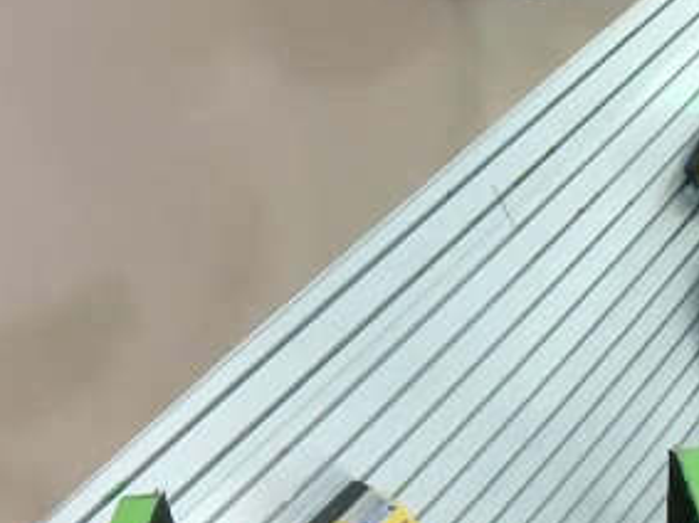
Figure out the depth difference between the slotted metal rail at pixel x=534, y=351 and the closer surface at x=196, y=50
about 31.7 centimetres
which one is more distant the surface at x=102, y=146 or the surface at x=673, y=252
the surface at x=673, y=252
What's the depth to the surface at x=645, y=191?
about 74.9 centimetres
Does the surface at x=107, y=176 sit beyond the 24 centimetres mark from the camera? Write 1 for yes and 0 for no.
1
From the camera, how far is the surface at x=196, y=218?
about 38.9 centimetres
